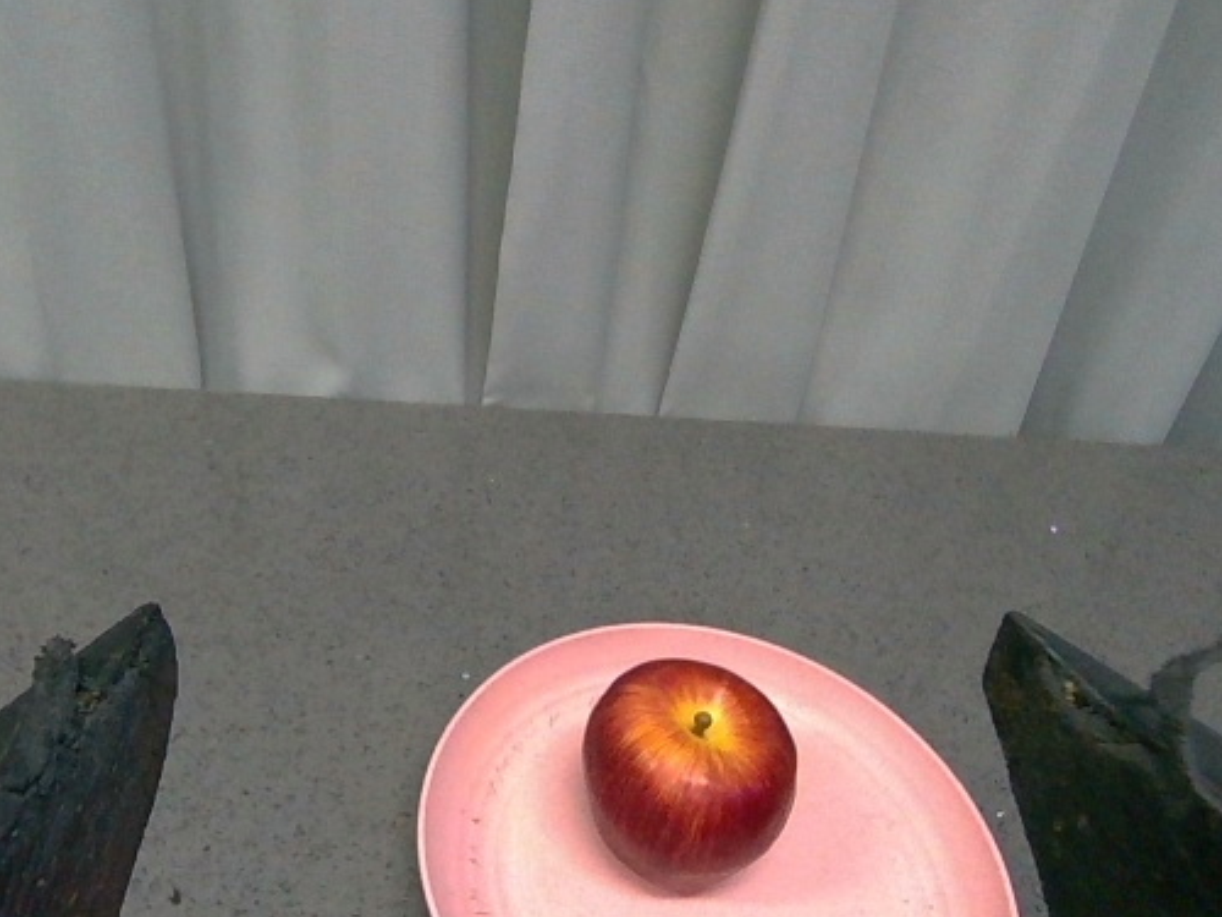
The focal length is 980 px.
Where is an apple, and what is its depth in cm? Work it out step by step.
Pixel: (687, 749)
Endpoints: (689, 659), (689, 891)
Span in the image = 891 − 659 = 232 px
True span ≈ 8.6 cm
Distance = focal length × true span / span in the image = 980 × 8.6 / 232 = 36.3 cm
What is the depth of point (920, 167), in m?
0.61
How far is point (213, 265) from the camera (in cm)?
65.7
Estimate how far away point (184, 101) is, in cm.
59.8
